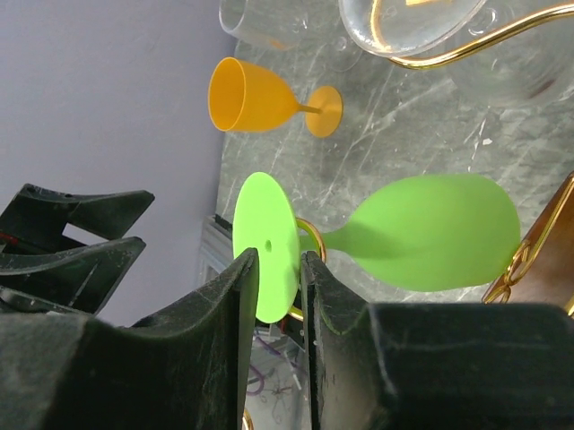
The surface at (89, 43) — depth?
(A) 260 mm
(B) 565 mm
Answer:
(B) 565 mm
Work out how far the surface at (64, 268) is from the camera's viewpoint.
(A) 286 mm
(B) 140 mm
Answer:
(A) 286 mm
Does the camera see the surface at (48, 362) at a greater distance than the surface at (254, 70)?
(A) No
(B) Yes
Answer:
(A) No
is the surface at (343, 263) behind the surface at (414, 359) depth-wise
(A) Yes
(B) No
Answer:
(A) Yes
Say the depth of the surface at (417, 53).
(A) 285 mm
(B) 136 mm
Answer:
(B) 136 mm
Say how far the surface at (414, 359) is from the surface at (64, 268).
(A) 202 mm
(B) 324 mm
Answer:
(B) 324 mm
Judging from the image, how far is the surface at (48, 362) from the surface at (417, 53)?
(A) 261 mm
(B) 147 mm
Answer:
(B) 147 mm
